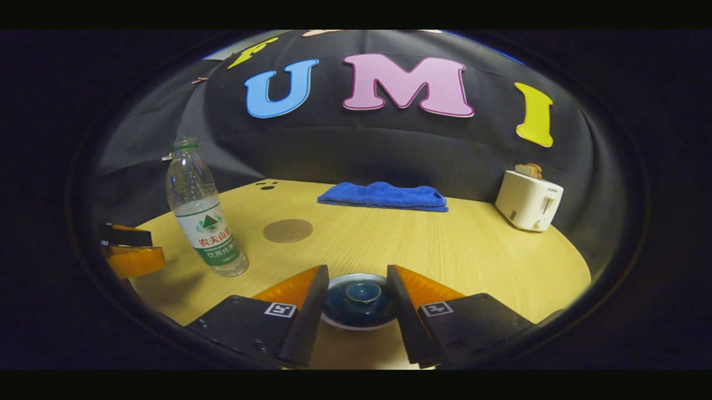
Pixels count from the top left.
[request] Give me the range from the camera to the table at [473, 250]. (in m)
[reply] About 0.267 m.
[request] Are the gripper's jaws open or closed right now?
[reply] Open
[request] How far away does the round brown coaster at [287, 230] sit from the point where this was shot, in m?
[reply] About 0.334 m.
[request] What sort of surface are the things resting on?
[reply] They are on a light, wood-coloured table with a rounded edge.
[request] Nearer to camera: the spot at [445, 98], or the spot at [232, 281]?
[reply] The spot at [232, 281].
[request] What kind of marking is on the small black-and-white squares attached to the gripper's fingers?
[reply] Blocky tag-like patterns
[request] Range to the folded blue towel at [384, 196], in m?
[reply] About 0.498 m.
